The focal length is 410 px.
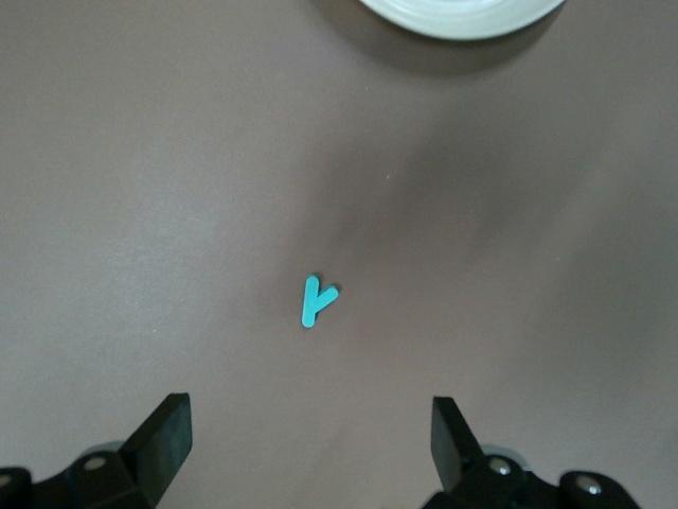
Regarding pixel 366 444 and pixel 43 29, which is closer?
pixel 43 29

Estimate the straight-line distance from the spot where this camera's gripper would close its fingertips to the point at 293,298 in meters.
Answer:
0.124

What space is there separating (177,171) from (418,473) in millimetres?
282

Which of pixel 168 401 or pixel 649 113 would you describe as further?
pixel 649 113

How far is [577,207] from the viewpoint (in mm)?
290

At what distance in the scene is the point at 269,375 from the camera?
29.0cm

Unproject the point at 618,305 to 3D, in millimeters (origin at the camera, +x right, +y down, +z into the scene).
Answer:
(208, 38, 306)

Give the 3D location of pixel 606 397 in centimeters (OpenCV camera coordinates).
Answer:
(20.8, 11.1, 31.9)

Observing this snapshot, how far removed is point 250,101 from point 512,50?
17.3 centimetres

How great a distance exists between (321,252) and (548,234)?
0.532ft

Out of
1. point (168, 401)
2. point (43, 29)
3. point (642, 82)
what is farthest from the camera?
point (642, 82)

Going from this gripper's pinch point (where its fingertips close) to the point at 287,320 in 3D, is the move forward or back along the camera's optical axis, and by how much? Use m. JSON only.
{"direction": "forward", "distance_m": 0.121}

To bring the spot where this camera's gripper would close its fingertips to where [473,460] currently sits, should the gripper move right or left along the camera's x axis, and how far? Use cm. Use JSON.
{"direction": "right", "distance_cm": 4.7}

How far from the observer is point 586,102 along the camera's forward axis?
277mm

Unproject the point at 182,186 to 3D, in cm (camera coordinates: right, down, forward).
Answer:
(-10.2, -4.5, 26.2)

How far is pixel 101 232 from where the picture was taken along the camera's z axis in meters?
0.262

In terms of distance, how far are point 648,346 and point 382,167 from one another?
0.822 feet

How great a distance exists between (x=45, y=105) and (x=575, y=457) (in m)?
0.454

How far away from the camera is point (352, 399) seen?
29.9cm

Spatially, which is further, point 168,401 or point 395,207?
point 395,207

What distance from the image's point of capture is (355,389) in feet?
0.978

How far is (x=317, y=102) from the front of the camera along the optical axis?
0.857ft

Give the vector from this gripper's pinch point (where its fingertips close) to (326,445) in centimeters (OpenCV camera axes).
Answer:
(0.0, 8.1, 14.0)

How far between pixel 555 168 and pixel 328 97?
0.536 feet

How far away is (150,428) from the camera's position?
0.123 m

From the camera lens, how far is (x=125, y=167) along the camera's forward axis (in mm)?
257

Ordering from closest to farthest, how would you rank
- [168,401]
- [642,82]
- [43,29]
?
[168,401], [43,29], [642,82]
